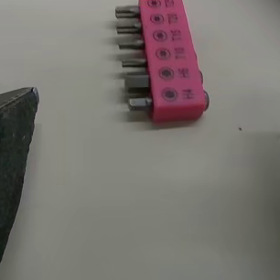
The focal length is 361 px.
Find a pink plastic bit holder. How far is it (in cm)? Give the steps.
Pixel: (173, 53)
Endpoints: (122, 65), (195, 53)
Apparent size = √((195 - 122)² + (65 - 53)²) = 74 px
True size ≈ 2.3 cm
Depth = focal length · true size / apparent size = 361 · 2.3 / 74 = 11.2 cm
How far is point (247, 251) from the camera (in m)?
0.087
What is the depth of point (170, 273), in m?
0.084
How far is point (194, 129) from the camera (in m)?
0.106
